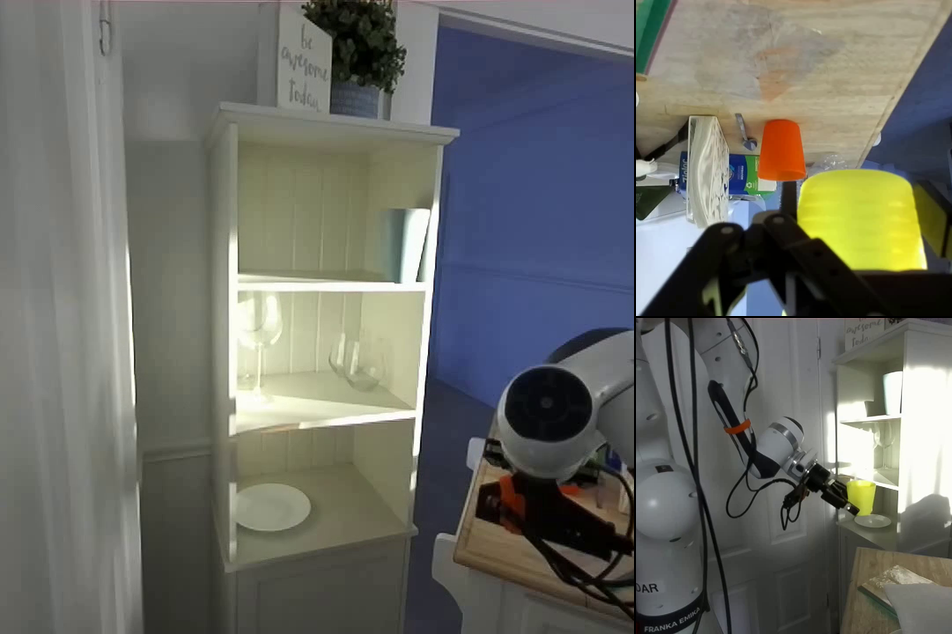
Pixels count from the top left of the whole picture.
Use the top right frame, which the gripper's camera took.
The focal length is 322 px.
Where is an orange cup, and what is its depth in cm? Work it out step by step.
Pixel: (781, 152)
Endpoints: (760, 150), (802, 150)
Size in the image = 802 - 760 = 42 px
Real size ≈ 6.9 cm
Depth = focal length * real size / size in the image = 322 * 6.9 / 42 = 52.9 cm
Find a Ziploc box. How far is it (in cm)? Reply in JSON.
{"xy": [745, 175], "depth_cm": 67.4}
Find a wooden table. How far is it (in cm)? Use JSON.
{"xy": [857, 97], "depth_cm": 42.7}
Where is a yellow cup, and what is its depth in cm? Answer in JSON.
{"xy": [859, 219], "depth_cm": 14.1}
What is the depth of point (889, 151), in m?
3.066
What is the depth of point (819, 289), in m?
0.081
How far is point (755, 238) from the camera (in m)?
0.119
